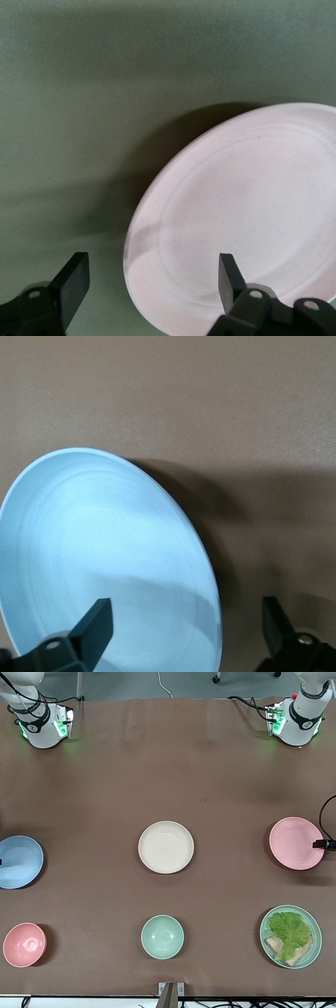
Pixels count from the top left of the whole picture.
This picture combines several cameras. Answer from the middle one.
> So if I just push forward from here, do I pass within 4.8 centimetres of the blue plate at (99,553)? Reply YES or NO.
NO
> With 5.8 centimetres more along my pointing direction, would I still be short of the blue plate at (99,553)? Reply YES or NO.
NO
